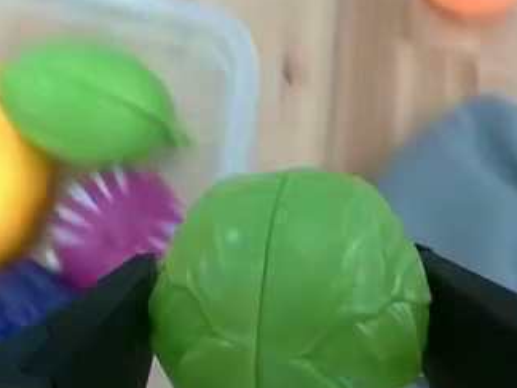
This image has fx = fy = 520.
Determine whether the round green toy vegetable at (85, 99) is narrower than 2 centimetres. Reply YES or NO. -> NO
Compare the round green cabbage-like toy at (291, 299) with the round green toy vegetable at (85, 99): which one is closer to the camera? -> the round green cabbage-like toy
